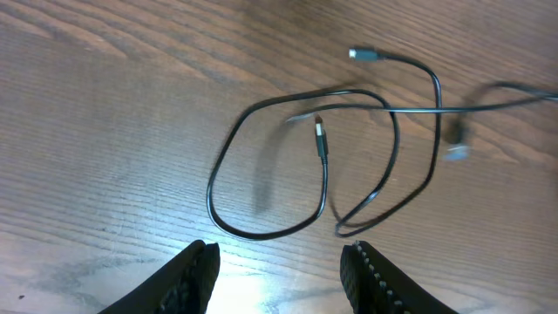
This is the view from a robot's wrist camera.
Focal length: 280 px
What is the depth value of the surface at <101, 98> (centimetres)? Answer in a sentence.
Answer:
The surface at <101, 98> appears at a camera distance of 25.1 centimetres.
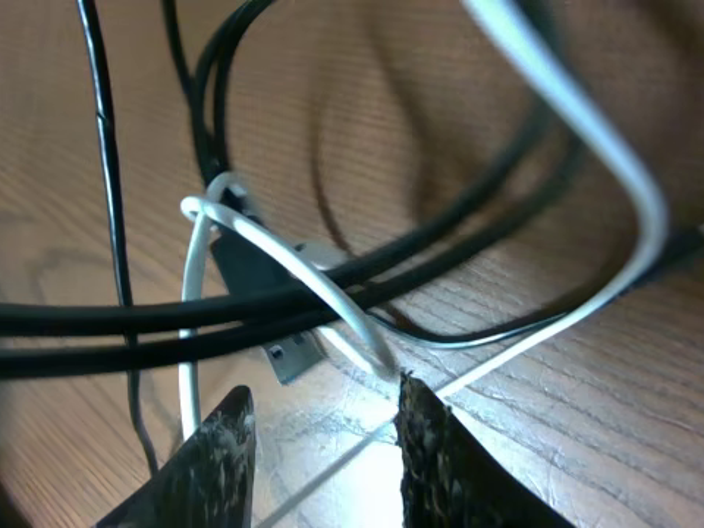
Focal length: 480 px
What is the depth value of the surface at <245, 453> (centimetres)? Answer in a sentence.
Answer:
The surface at <245, 453> appears at a camera distance of 9.1 centimetres.
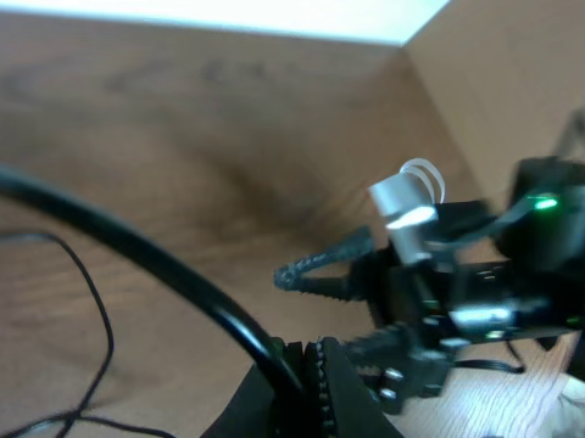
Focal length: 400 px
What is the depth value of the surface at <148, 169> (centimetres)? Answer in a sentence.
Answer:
The surface at <148, 169> appears at a camera distance of 45.8 centimetres.
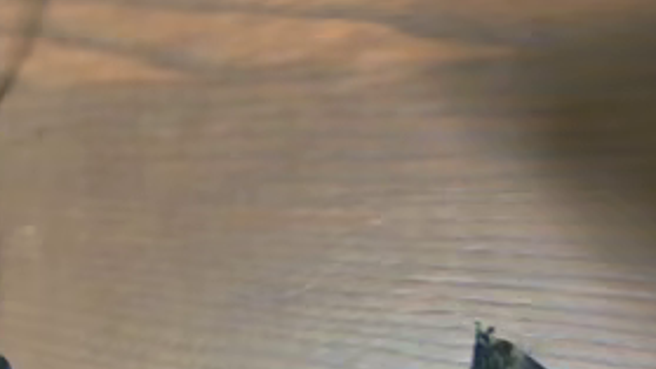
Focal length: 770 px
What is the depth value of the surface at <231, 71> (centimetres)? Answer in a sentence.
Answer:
The surface at <231, 71> appears at a camera distance of 23.1 centimetres.
